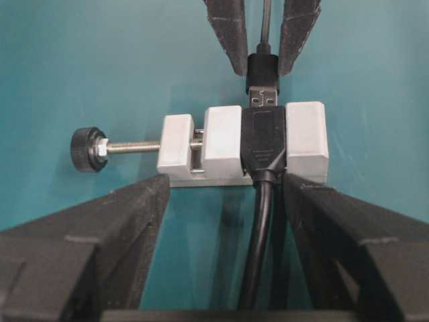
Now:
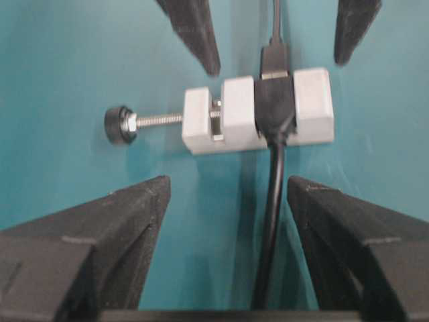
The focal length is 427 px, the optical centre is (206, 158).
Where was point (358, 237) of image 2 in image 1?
on the gripper
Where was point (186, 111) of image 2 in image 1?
moved
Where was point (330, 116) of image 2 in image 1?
moved
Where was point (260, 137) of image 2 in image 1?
moved
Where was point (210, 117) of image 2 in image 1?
moved
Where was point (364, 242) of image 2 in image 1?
on the gripper
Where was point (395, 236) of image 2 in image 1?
on the gripper
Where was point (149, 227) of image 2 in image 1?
on the gripper
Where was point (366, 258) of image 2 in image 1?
on the gripper
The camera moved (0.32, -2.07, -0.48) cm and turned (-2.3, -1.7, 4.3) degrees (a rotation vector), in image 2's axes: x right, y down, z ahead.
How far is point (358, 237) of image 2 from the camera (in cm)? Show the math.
Match in image 1: it moves with the camera, so can't triangulate
Estimated depth ≈ 9.4 cm
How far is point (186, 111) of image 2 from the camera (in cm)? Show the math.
Match in image 1: it moved, so can't triangulate
Estimated depth ≈ 17.7 cm
